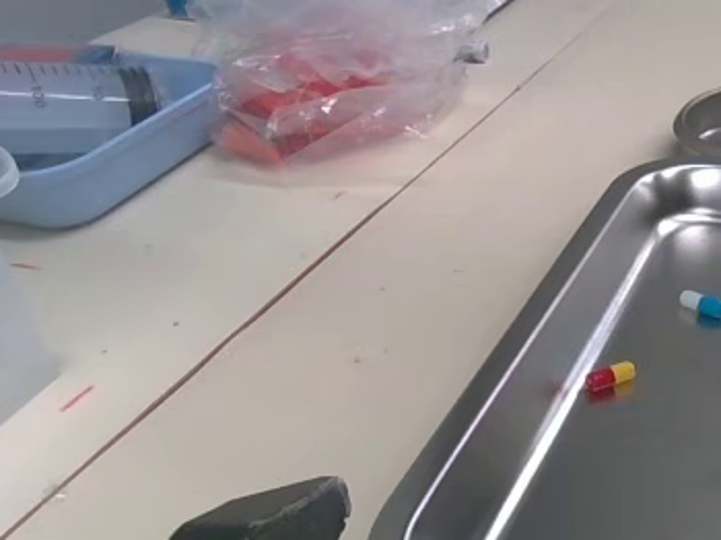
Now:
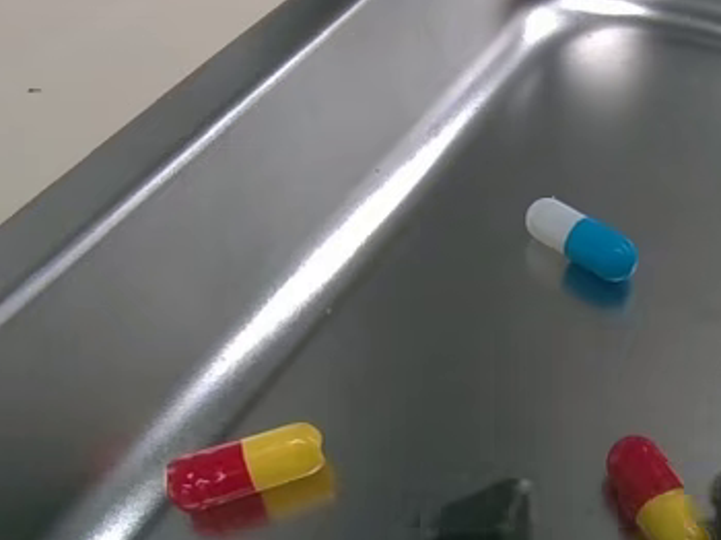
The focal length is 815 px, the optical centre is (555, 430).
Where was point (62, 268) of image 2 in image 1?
[548, 315]
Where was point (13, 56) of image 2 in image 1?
[443, 257]
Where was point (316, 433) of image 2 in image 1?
[629, 366]
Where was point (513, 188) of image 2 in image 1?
[671, 290]
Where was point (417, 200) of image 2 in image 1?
[634, 297]
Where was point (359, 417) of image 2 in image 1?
[639, 363]
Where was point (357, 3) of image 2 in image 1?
[605, 226]
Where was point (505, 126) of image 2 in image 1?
[660, 268]
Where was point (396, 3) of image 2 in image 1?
[615, 225]
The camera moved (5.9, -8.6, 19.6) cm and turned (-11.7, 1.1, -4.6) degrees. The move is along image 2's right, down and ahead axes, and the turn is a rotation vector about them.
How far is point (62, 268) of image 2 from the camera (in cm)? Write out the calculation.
Same point in image 1: (548, 315)
Lens distortion: small
With the camera's turn undone = (548, 315) rotated by (11.7, -1.1, 4.6) degrees = (548, 137)
Parallax in x = 548 - 62 = 486 px
Pixels from centre = 548 - 555 = -7 px
Depth = (focal length * move right - pixels from centre * move ahead) / parallax = (815 * 5.9 - (-7) * 19.6) / 486 = (4808.5 - (-137.2)) / 486 = 4945.7 / 486 = 10.2 cm
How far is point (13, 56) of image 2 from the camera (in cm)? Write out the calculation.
Same point in image 1: (443, 257)
Lens distortion: too large to triangulate
Estimated depth ≈ 16.0 cm
